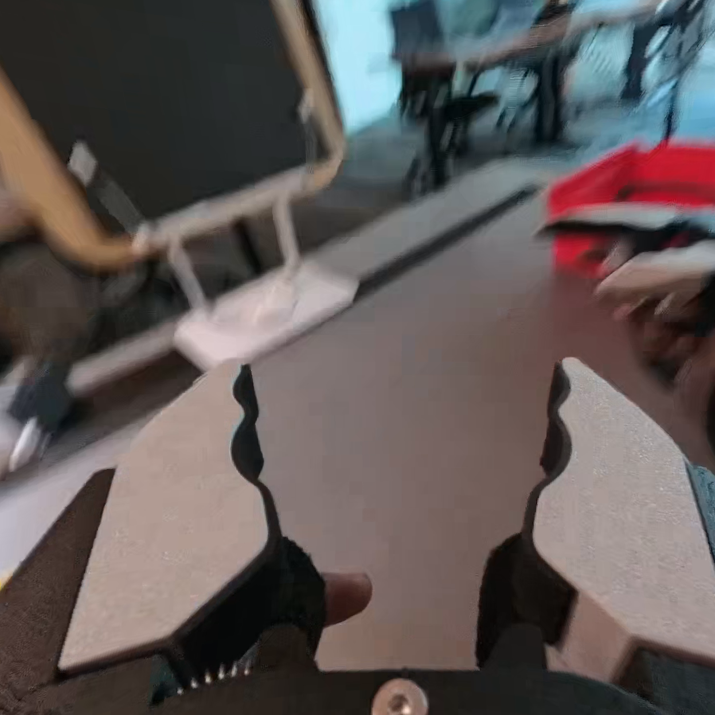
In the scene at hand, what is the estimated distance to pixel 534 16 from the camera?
2520 millimetres

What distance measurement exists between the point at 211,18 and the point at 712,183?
2.030ft

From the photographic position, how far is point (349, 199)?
327.2 centimetres

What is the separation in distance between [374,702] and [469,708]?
0.01 m

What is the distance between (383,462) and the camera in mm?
399

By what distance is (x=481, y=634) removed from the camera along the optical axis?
0.873 feet

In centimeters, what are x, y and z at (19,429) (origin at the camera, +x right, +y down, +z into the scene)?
(-37.3, 8.6, 56.0)

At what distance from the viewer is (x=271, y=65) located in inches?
22.06

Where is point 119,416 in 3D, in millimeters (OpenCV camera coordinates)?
(-261, 72, 550)

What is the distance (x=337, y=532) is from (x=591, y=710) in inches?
12.96

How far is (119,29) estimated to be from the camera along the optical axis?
49.1cm

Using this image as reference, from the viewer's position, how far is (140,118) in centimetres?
50.7

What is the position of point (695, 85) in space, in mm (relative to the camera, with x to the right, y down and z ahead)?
(2768, -2176, 3635)

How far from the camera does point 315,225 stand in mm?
3018

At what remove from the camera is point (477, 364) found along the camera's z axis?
0.48 m
